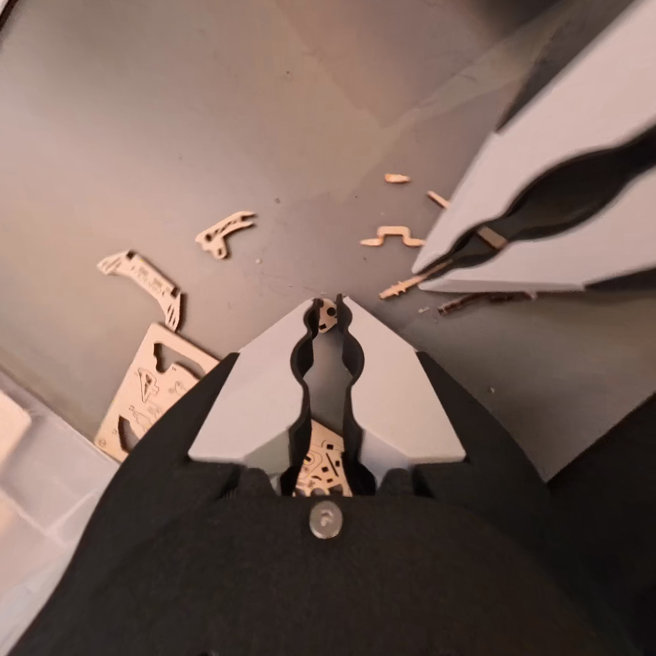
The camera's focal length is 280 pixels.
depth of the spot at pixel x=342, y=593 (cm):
4.1
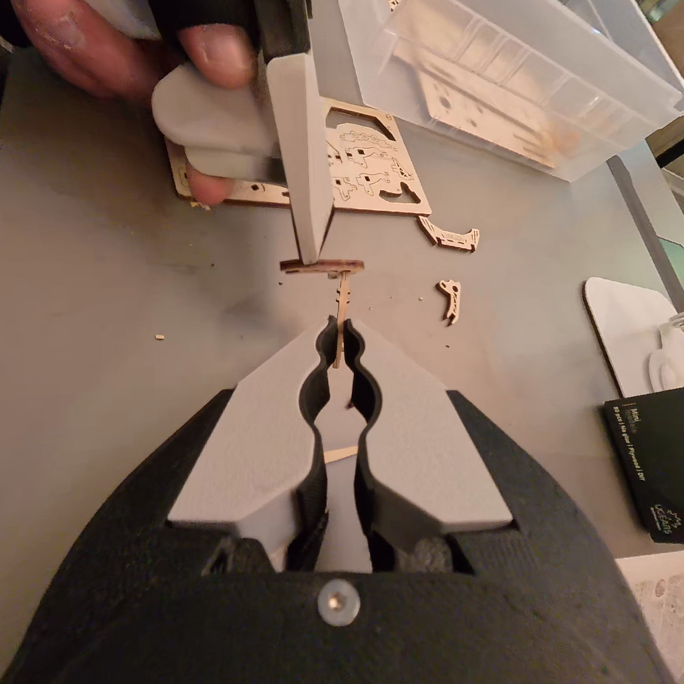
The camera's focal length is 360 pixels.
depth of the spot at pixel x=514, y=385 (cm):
23.6
